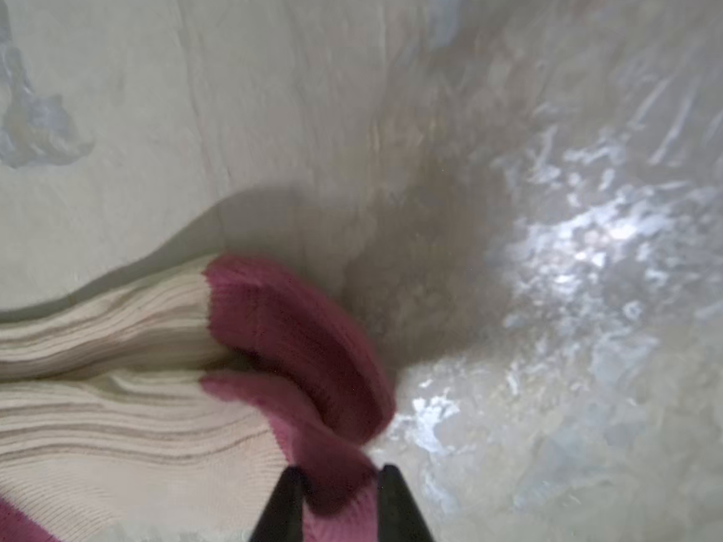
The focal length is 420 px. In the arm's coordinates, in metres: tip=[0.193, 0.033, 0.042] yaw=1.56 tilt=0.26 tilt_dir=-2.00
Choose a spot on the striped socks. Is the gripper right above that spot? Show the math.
Striped socks: at (41, 405)
Spot straight below the gripper: (352, 460)
Offset right in the picture ≈ -0.119 m
Offset up in the picture ≈ -0.020 m, ignoring height (the point only appears above the landing spot because of the viewpoint)
Picture right, in the arm's axes = (cos(yaw), sin(yaw)) = (cos(1.56), sin(1.56)) = (0.011, 1.000)
Picture up, in the arm's axes = (-sin(yaw), cos(yaw)) = (-1.000, 0.011)
Move = offset right · picture right + offset up · picture up = -0.119 · (0.011, 1.000) + (-0.020) · (-1.000, 0.011) = (0.019, -0.119) m
Goal = tip + move = (0.193, 0.033) + (0.019, -0.119) = (0.212, -0.086) m
Length of the move = √(0.019² + (-0.119)²) = 0.121 m
Lined up (within 0.02 m)? 0.121 ≥ 0.02, so no
